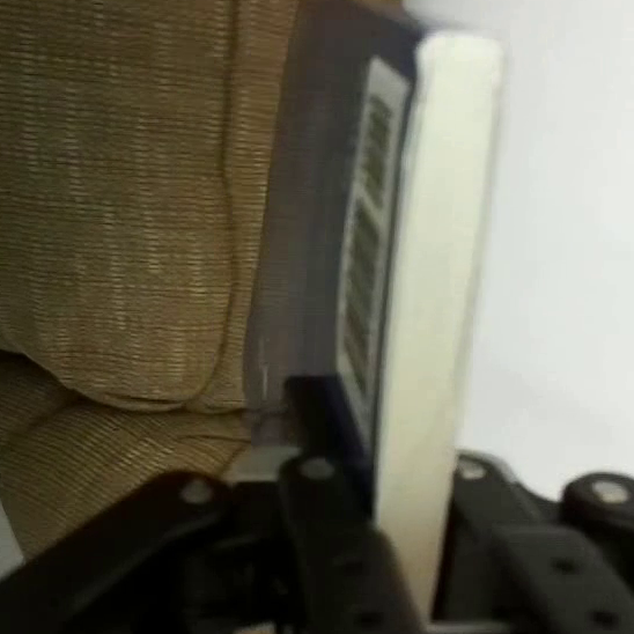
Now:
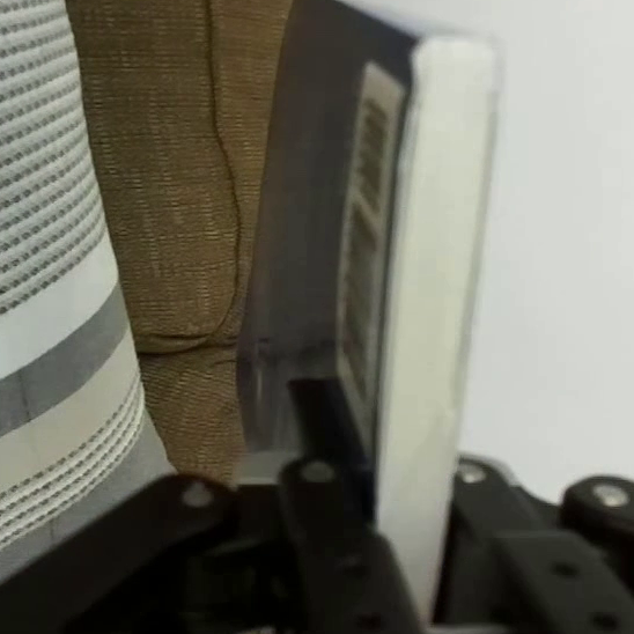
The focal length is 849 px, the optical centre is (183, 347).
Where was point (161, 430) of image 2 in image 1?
[99, 502]
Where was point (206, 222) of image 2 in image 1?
[191, 277]
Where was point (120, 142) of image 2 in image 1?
[93, 167]
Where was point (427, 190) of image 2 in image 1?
moved
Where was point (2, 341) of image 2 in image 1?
out of view
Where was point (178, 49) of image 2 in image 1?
[186, 63]
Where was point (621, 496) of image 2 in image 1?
on the gripper
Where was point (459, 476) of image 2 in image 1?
on the gripper
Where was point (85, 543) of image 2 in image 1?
on the gripper
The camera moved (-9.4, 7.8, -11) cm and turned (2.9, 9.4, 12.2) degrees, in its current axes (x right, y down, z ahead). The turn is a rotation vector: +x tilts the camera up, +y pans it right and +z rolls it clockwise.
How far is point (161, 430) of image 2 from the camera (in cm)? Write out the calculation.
In image 1: (99, 502)
Lens distortion: small
Corrected for the turn = (99, 502) rotated by (-2.9, -9.4, -12.2) degrees = (-5, 582)
Shift in x = -5 − 161 = -166 px
Pixels from centre = -5 − 183 = -188 px
Depth = (focal length × move right − pixels from centre × move ahead) ÷ shift = (849 × (-9.4) − (-188) × (-11)) ÷ (-166) = (-7980.6 − 2068) ÷ (-166) = -10048.6 ÷ (-166) = 60.5 cm
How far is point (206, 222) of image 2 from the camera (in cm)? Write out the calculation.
In image 1: (191, 277)
Lens distortion: small
Corrected for the turn = (191, 277) rotated by (-2.9, -9.4, -12.2) degrees = (41, 334)
Shift in x = 41 − 206 = -165 px
Pixels from centre = 41 − 183 = -142 px
Depth = (focal length × move right − pixels from centre × move ahead) ÷ shift = (849 × (-9.4) − (-142) × (-11)) ÷ (-165) = (-7980.6 − 1562) ÷ (-165) = -9542.6 ÷ (-165) = 57.8 cm
